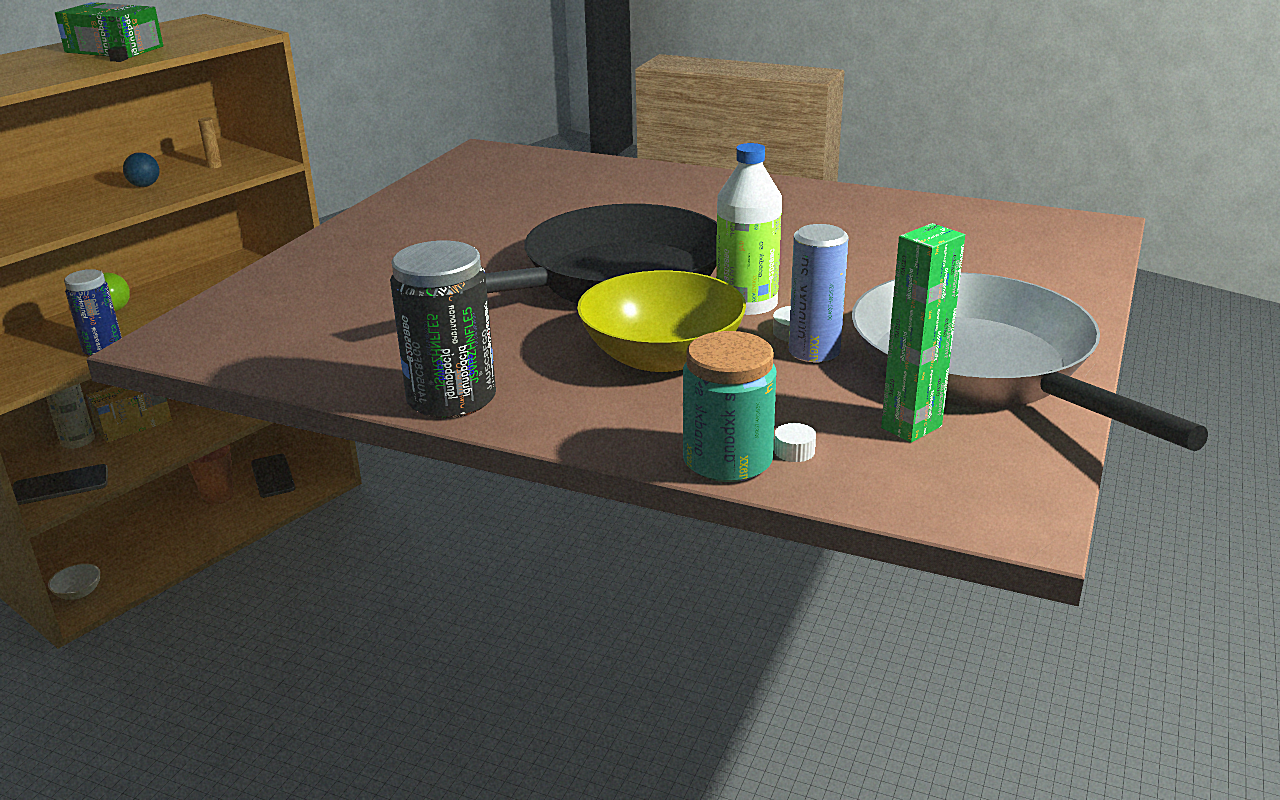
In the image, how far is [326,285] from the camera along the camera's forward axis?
1.414 meters

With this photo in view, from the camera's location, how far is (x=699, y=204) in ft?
5.325

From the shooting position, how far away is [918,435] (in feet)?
3.564

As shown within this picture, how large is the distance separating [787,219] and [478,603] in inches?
36.55

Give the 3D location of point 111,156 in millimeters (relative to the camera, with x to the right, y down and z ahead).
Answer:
(-920, -424, 2085)

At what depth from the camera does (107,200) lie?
1.951 meters

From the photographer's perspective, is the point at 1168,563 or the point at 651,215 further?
the point at 1168,563

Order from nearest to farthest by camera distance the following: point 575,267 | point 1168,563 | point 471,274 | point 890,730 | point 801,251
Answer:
point 471,274 → point 801,251 → point 575,267 → point 890,730 → point 1168,563

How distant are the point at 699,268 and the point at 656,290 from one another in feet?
0.212

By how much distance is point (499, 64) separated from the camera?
4131 millimetres

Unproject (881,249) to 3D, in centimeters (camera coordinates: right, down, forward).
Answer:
(29.7, -18.5, 147.5)

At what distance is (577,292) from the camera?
133.3cm

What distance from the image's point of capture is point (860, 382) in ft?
3.883

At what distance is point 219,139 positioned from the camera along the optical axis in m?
2.226

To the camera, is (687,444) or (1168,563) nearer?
(687,444)

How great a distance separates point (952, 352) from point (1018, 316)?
0.337 ft

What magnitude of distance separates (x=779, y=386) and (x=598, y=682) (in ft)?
2.953
